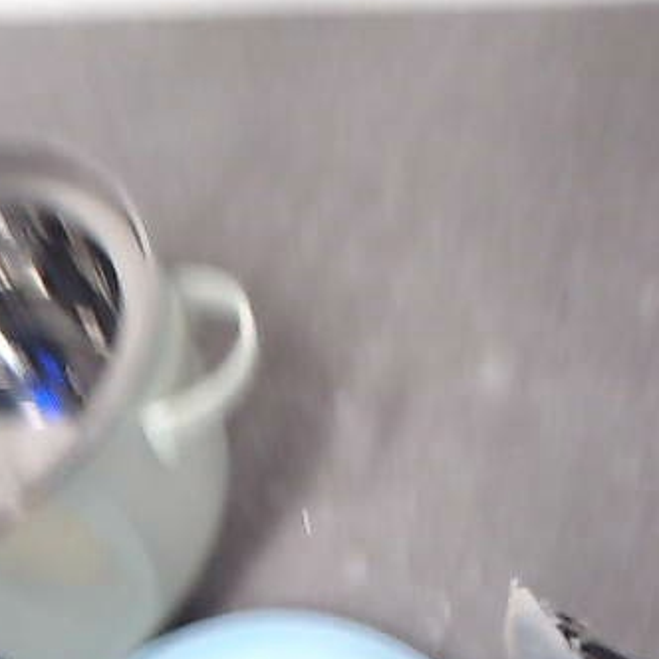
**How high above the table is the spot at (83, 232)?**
13.2 centimeters

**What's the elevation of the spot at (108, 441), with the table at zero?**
12.8 centimeters

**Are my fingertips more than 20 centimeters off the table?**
yes

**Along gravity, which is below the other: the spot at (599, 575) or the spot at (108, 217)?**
the spot at (599, 575)

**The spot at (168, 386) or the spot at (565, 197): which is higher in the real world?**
the spot at (168, 386)

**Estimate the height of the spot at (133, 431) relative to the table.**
12.2 centimeters

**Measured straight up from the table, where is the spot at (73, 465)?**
13.2 centimeters

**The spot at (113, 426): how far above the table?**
13.1 centimeters

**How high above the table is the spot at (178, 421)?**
11.4 centimeters

